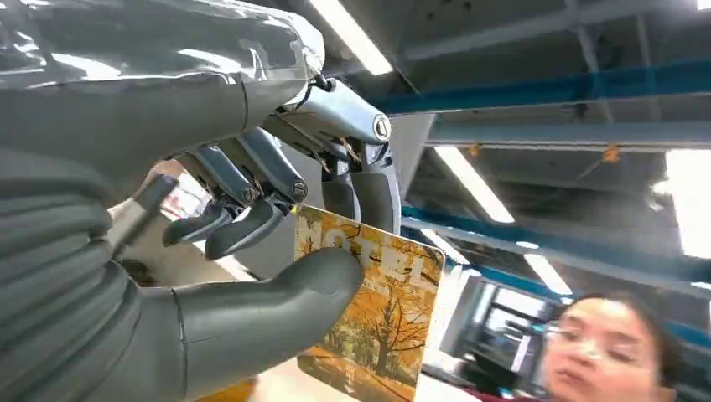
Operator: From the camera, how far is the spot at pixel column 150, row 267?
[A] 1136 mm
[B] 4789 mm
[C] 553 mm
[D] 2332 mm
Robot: A
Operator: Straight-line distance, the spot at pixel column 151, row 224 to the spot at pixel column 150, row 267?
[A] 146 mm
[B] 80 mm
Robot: A
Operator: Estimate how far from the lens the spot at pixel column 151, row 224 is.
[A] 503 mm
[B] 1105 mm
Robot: B
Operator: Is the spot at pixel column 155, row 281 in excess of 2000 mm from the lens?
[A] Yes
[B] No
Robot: B
